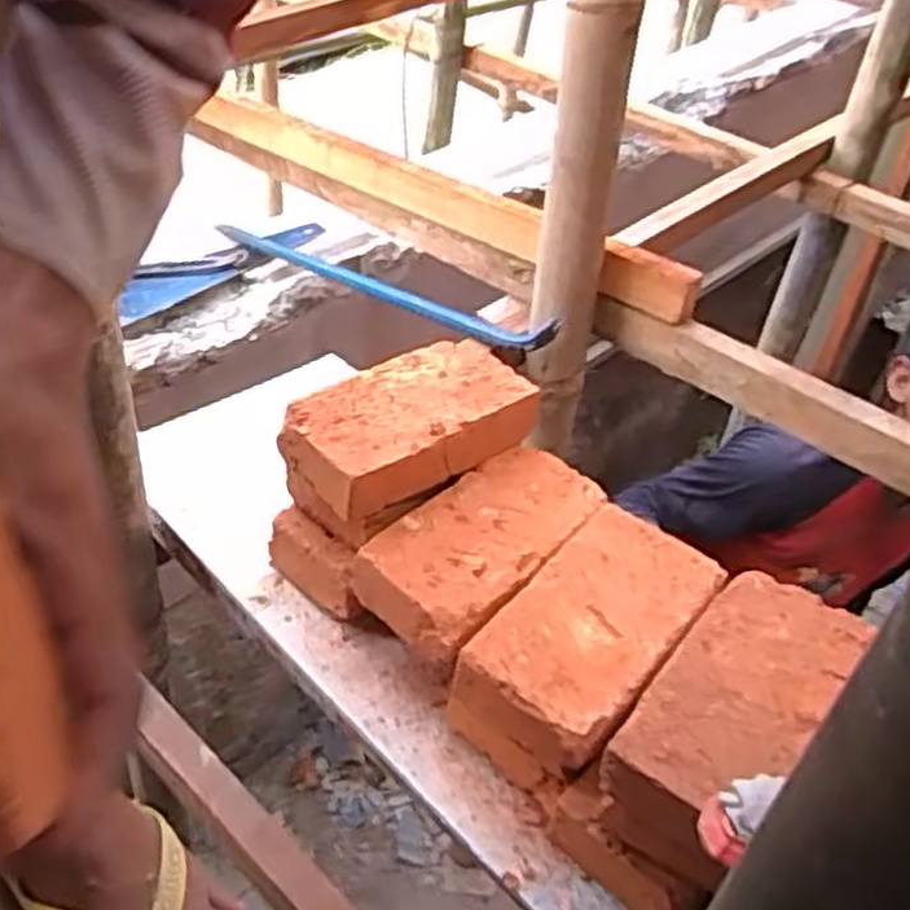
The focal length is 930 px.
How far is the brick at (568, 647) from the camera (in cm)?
69.3
